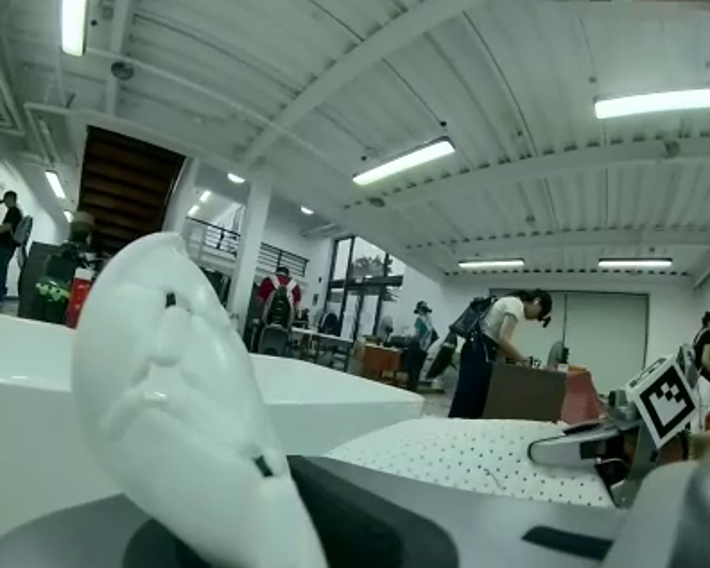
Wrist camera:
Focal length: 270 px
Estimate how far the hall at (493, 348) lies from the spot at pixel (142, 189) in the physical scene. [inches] ~177.5 inches
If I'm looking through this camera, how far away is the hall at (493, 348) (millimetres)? ~1959 millimetres
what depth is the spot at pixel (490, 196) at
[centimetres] ~366.9 centimetres
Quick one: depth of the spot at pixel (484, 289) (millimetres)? ~5938 millimetres
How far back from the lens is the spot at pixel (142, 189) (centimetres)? ~305.7 centimetres
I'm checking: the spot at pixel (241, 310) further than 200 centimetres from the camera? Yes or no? yes
